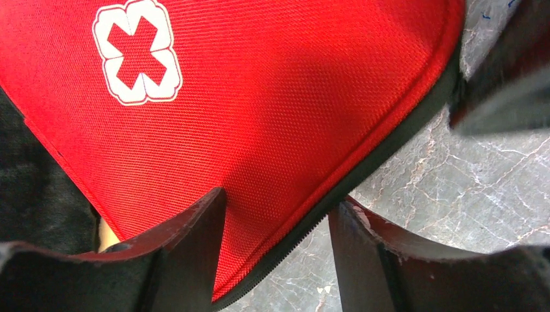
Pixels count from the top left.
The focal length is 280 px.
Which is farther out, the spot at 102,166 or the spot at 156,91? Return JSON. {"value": "spot at 102,166"}
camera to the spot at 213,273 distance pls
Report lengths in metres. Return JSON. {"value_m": 0.116}
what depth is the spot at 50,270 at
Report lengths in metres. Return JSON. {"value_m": 0.039}
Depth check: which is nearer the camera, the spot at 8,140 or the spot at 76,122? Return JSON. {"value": "spot at 76,122"}
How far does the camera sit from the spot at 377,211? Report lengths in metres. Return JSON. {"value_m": 0.203}
